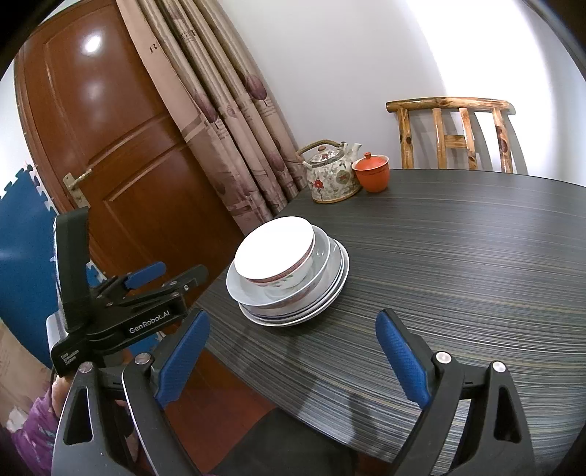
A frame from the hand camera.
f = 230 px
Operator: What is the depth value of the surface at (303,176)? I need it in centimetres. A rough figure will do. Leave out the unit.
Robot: 102
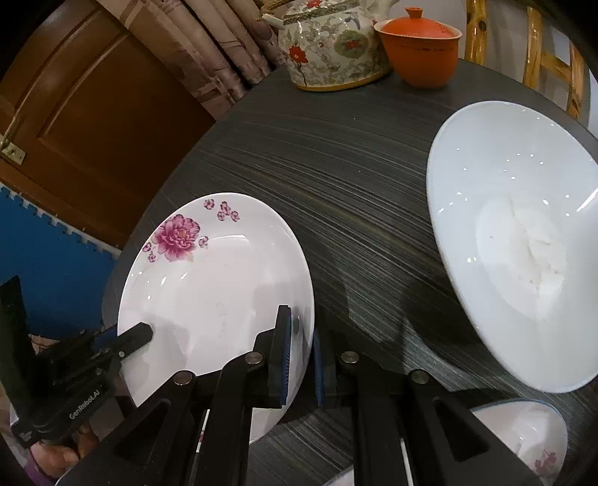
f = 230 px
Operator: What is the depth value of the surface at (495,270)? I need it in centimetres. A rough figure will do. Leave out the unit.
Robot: 9
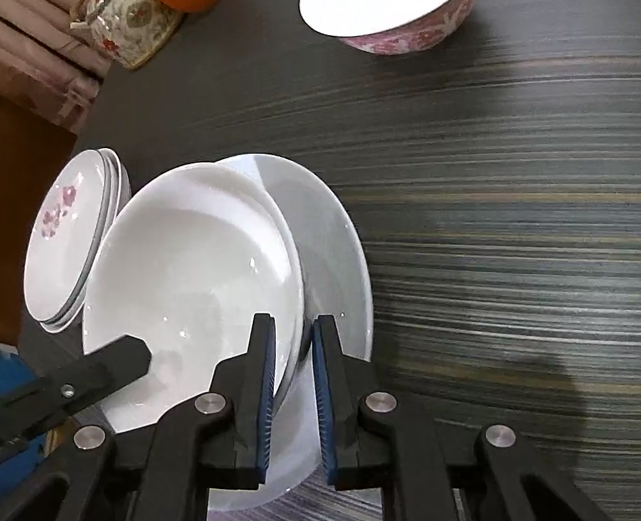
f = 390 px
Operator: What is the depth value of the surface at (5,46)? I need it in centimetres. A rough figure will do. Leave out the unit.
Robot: 54
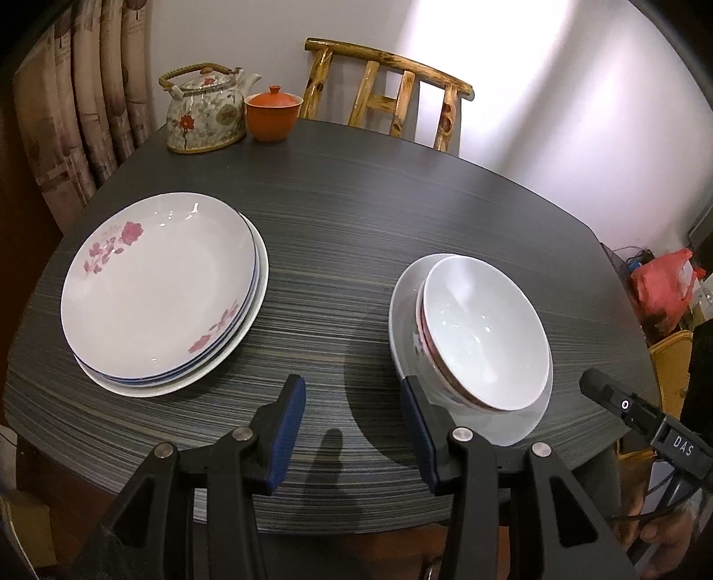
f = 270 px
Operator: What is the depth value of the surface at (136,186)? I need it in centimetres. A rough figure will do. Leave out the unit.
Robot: 25
